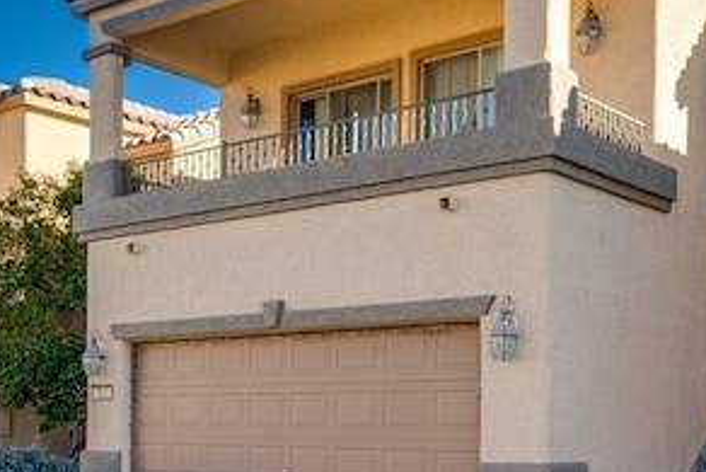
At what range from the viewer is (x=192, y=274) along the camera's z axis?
14674mm

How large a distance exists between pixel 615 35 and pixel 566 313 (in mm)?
3868

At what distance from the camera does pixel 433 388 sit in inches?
481

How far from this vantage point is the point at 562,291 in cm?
1118

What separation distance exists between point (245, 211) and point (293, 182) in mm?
890

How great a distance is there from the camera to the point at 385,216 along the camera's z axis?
41.3 ft

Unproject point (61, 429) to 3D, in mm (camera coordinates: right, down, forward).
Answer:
(-4791, 3206, 19685)

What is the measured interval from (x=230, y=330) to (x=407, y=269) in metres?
2.84

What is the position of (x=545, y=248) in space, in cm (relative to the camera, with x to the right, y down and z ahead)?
(185, 12, 1110)

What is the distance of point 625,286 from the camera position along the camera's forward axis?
12.1 meters

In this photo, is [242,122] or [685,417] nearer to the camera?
[685,417]

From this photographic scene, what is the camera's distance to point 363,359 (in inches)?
509

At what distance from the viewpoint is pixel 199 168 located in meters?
22.1

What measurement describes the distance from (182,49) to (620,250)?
763cm

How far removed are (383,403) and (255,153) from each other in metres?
5.58

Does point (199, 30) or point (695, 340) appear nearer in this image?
point (695, 340)

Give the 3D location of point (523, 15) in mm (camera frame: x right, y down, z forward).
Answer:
(1712, -2206, 11616)

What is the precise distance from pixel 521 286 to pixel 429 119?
138 inches

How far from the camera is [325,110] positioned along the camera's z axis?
16.7 meters

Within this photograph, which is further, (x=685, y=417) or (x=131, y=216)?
(x=131, y=216)

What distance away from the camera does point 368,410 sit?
12796 mm
